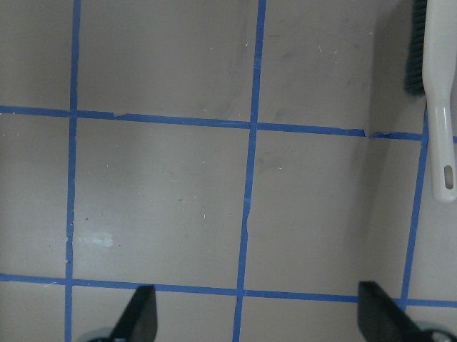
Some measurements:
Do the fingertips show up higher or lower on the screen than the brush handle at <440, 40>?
In the 2D image, the fingertips appear lower than the brush handle at <440, 40>.
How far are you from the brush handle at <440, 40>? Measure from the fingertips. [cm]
Something like 39.2 cm.
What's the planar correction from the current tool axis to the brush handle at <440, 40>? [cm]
Move 23.4 cm to the right and 18.8 cm up.
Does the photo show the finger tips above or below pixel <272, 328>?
The finger tips appear above pixel <272, 328> in the photo.
